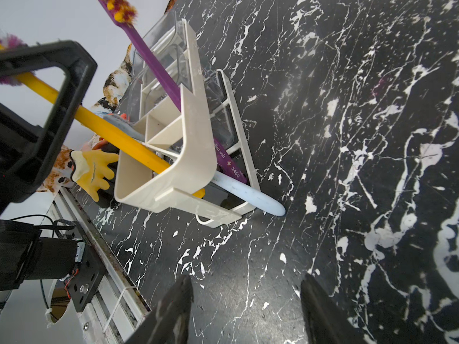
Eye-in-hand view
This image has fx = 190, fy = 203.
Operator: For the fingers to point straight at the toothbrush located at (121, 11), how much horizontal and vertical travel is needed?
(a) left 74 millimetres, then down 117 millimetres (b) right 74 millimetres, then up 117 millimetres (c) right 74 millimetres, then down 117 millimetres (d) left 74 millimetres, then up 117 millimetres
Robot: d
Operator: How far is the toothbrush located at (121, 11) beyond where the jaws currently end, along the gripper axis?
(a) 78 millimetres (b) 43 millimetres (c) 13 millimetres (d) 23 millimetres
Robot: a
